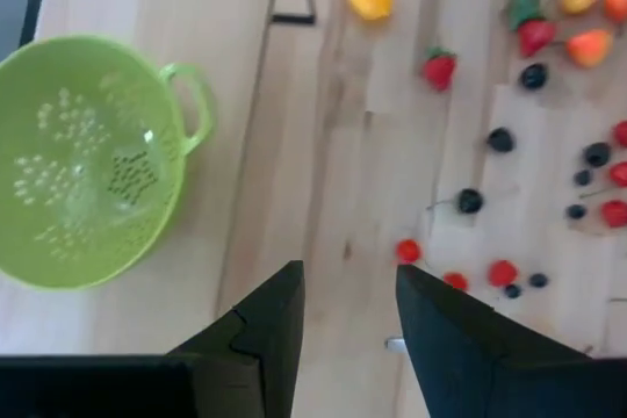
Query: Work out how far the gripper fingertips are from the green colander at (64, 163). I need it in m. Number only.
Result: 0.261
